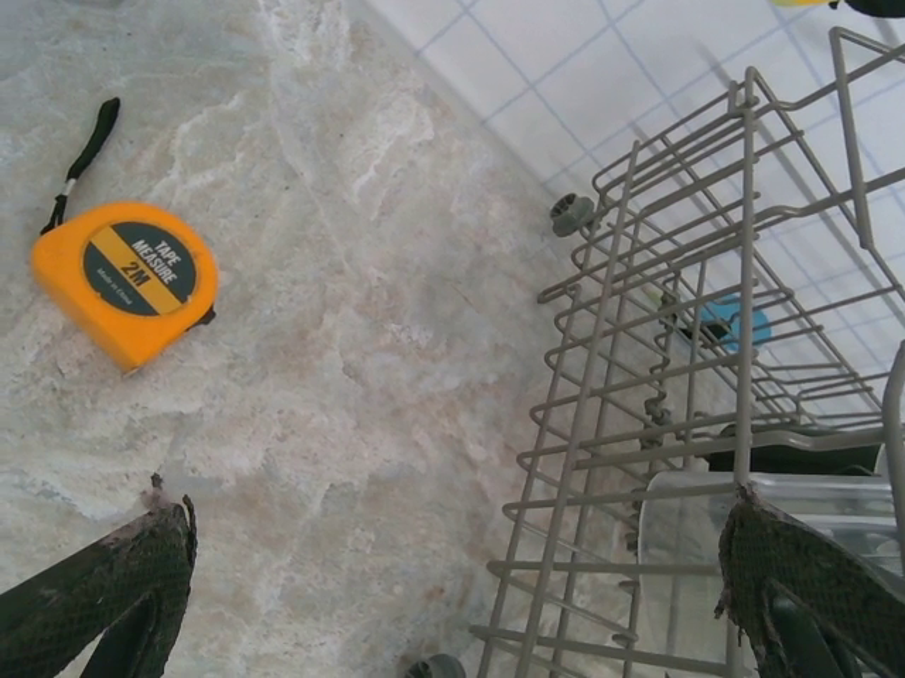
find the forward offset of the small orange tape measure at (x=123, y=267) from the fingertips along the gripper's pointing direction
The small orange tape measure at (x=123, y=267) is 13.5 cm ahead.
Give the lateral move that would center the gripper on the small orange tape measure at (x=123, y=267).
For the small orange tape measure at (x=123, y=267): 13.1 cm left.
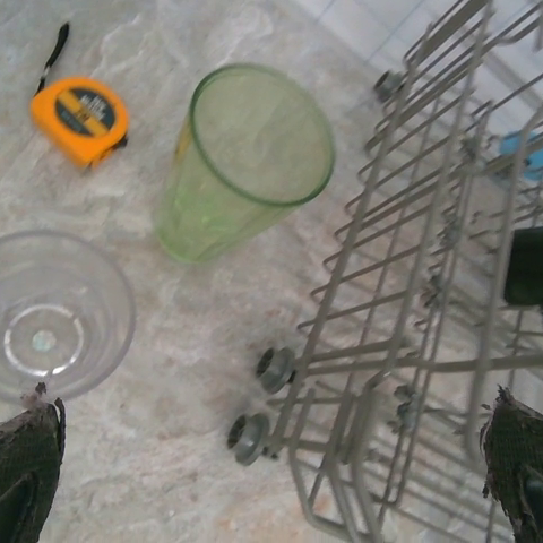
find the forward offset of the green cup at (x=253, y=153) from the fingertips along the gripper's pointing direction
The green cup at (x=253, y=153) is 20.7 cm ahead.
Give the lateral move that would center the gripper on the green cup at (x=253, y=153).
For the green cup at (x=253, y=153): 1.2 cm left.
